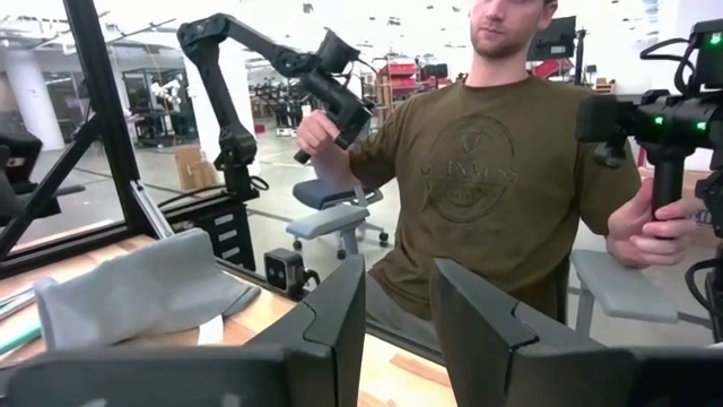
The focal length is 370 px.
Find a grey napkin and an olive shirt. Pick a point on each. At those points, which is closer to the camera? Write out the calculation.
Grey napkin: at (156, 292), depth ≈ 41.2 cm
Olive shirt: at (503, 181), depth ≈ 57.5 cm
Depths: 41.2 < 57.5
Closer to the camera: grey napkin
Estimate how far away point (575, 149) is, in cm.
54.3
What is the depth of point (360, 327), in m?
0.090
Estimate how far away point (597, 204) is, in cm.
54.8
